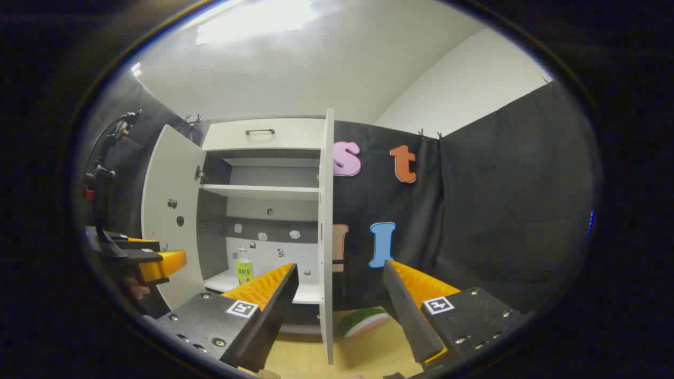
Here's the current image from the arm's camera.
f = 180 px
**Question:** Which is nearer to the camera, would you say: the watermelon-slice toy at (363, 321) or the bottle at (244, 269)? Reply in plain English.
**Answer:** Out of the watermelon-slice toy at (363, 321) and the bottle at (244, 269), closest to the camera is the bottle.

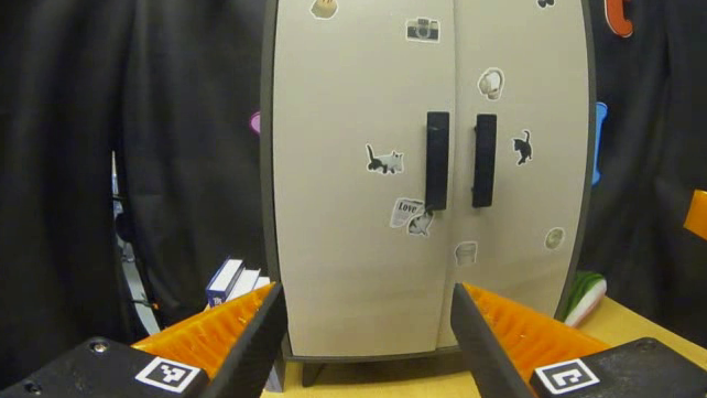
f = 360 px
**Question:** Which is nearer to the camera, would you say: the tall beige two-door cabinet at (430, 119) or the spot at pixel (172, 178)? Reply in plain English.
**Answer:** Out of the tall beige two-door cabinet at (430, 119) and the spot at pixel (172, 178), closest to the camera is the tall beige two-door cabinet at (430, 119).

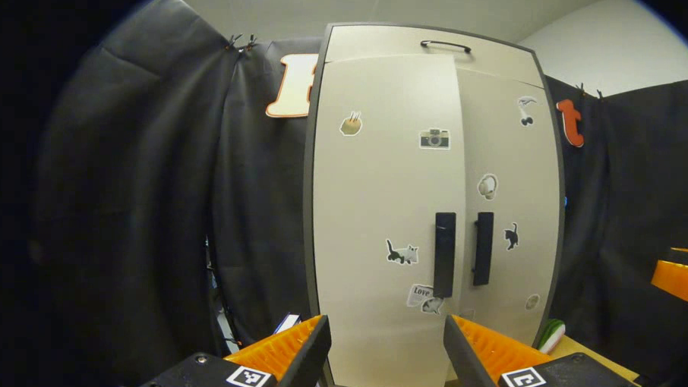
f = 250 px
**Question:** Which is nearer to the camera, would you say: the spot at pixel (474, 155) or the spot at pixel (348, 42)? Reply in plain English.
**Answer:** Out of the spot at pixel (474, 155) and the spot at pixel (348, 42), closest to the camera is the spot at pixel (474, 155).

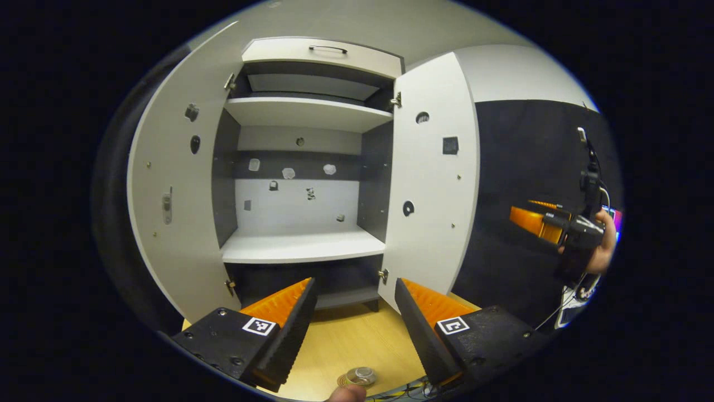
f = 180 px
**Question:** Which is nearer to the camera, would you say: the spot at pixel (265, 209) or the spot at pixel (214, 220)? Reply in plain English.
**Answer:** Out of the spot at pixel (265, 209) and the spot at pixel (214, 220), closest to the camera is the spot at pixel (214, 220).

